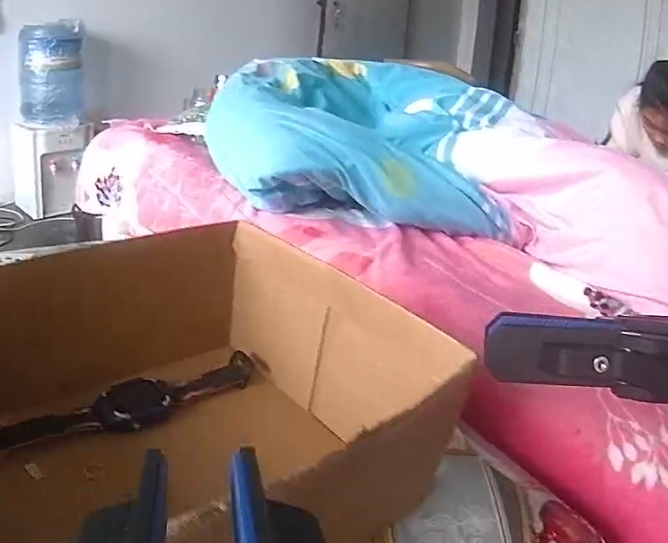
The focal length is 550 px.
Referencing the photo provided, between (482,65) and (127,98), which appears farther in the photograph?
(482,65)

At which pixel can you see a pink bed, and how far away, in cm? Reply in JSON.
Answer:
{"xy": [587, 459], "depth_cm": 38.5}

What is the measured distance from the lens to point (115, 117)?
215.3 cm

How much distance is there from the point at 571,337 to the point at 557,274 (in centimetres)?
52.3

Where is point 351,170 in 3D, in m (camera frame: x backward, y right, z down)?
(-0.632, 0.023, -0.117)

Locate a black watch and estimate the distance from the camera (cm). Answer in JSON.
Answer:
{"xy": [133, 405], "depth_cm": 34.2}

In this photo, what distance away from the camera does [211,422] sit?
36.4 centimetres

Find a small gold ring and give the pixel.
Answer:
[94, 470]

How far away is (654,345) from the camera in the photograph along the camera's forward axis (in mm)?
144

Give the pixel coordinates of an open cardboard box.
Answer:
(376, 414)

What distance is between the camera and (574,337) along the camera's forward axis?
0.165 metres

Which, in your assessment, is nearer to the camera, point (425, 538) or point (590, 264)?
point (425, 538)

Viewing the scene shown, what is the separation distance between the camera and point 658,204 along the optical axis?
57.6cm

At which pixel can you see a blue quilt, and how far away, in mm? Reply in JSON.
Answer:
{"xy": [339, 144], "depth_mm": 626}

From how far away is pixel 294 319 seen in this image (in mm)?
388

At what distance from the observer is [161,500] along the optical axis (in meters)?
0.094

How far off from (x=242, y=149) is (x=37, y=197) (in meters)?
1.601

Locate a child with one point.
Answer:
[663, 118]

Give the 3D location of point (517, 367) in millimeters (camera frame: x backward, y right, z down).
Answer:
(-174, 62, 30)

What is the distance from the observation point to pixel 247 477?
4.09 inches

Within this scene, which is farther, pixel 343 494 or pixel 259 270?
pixel 259 270

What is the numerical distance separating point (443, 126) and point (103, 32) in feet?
5.745
